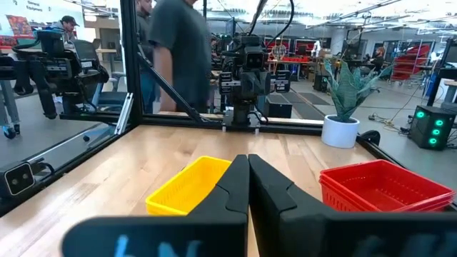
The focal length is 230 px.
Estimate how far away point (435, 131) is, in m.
2.906
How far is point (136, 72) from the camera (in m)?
0.745
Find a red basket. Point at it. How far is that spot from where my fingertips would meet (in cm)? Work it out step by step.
Where the fingertips would meet: pixel (250, 167), depth ≈ 10.9 cm
Red basket: pixel (373, 185), depth ≈ 42.0 cm
Forward = object depth − fingertip depth = 42.0 − 10.9 = 31.1 cm
Right of the fingertips ≈ 25.5 cm
Down from the fingertips ≈ 8.7 cm
Straight-line distance = √(forward² + right² + down²) = √(31.1² + 25.5² + 8.7²) = 41.1 cm
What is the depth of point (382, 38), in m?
4.303
